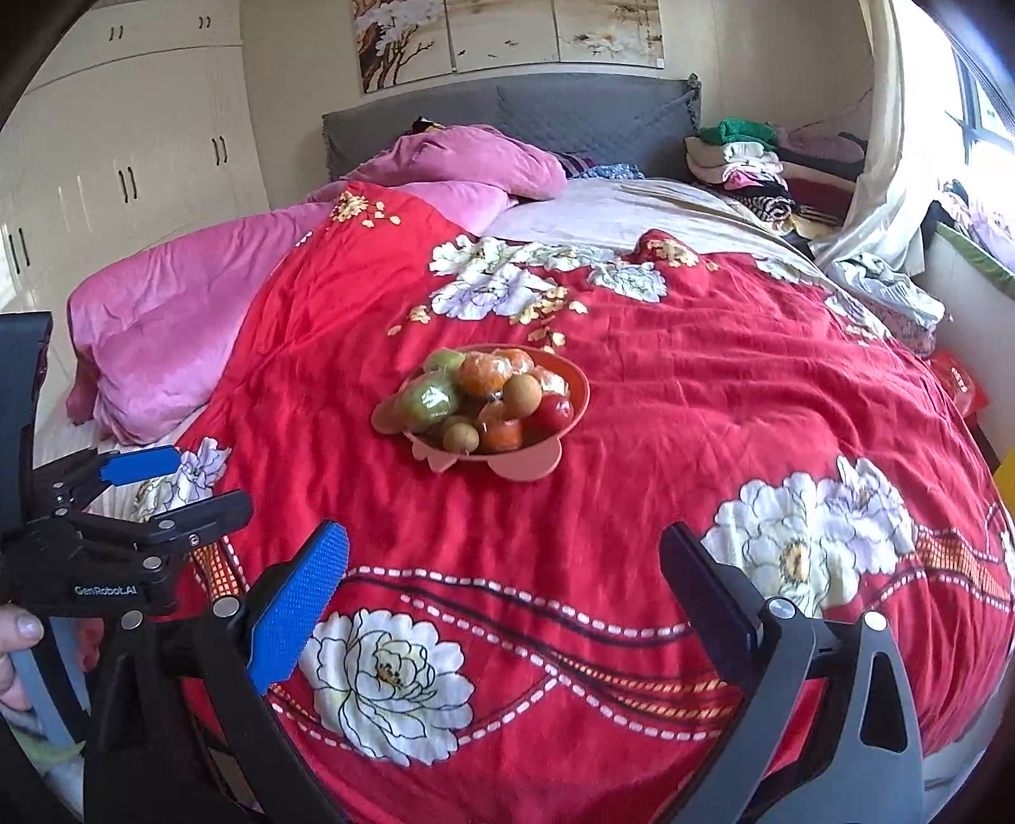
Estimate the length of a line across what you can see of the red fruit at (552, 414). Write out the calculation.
Physical span ≈ 2.7 cm
Edge pixels: (542, 431), (565, 396)
Apparent span = √((565 - 542)² + (431 - 396)²) = 42 px
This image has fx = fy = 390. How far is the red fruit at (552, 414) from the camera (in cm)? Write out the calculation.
Distance = focal length · physical span / apparent span = 390 · 2.7 / 42 = 25.1 cm
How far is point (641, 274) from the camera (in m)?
0.466
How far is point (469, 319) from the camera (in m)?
0.412
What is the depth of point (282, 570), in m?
0.082
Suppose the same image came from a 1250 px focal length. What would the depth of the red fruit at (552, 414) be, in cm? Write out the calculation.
Distance = focal length · physical span / apparent span = 1250 · 2.7 / 42 = 80.4 cm
